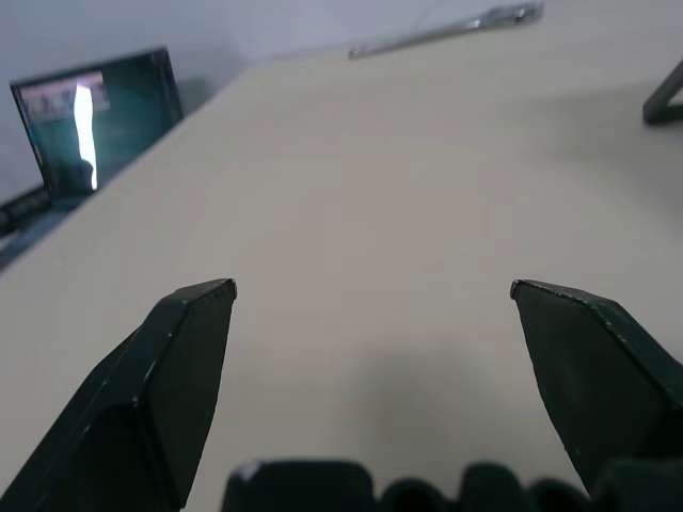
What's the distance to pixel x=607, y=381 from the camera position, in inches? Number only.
2.7
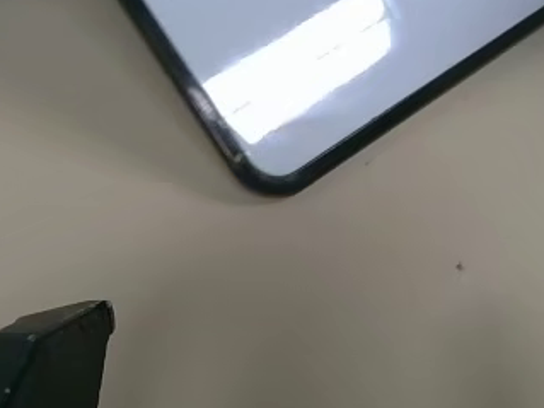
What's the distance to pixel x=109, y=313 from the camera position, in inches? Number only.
4.0
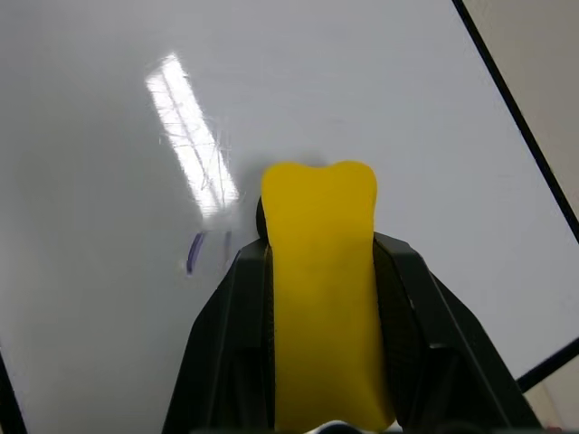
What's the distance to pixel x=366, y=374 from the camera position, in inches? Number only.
3.1
